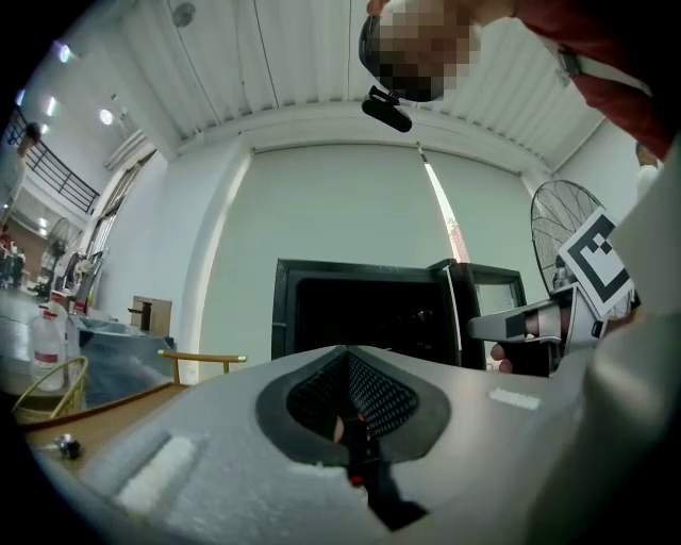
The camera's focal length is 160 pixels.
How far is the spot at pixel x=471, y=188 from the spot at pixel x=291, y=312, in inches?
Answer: Somewhere around 73.1 inches.
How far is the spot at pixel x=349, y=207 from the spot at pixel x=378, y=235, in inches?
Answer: Somewhere around 11.8 inches.
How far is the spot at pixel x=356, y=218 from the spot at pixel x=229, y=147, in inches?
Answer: Somewhere around 57.1 inches.
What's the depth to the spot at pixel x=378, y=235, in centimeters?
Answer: Depth: 102.6 centimeters.
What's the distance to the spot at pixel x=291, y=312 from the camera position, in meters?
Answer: Roughly 0.239 meters from the viewpoint.
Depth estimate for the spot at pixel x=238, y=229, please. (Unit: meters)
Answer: I'd estimate 1.038 meters.
